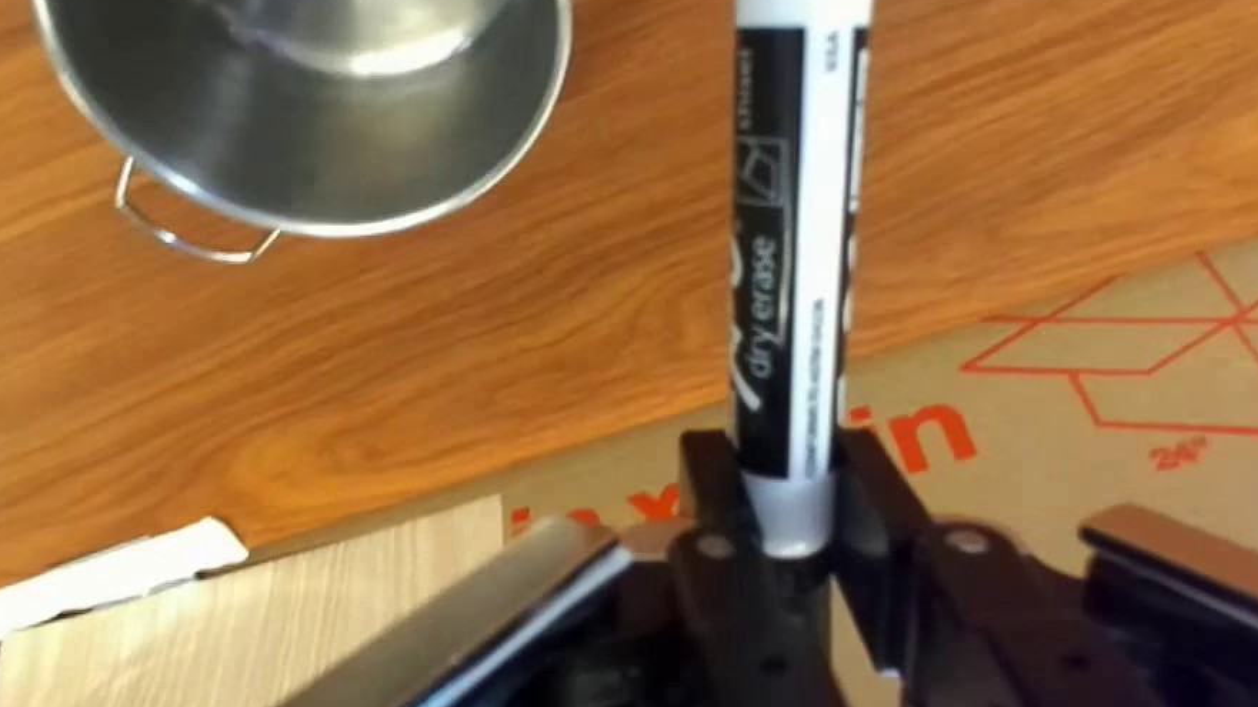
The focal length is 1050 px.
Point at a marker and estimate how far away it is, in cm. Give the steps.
Position in the image: (790, 236)
Edge pixels: (734, 223), (852, 231)
Size in pixels = √((852 − 734)² + (231 − 223)²) = 118 px
True size ≈ 1.6 cm
Depth = focal length × true size / size in pixels = 1050 × 1.6 / 118 = 14.2 cm
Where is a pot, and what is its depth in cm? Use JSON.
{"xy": [340, 137], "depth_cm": 24.8}
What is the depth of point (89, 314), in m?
0.319
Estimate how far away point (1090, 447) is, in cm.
29.8
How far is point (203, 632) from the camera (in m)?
0.395
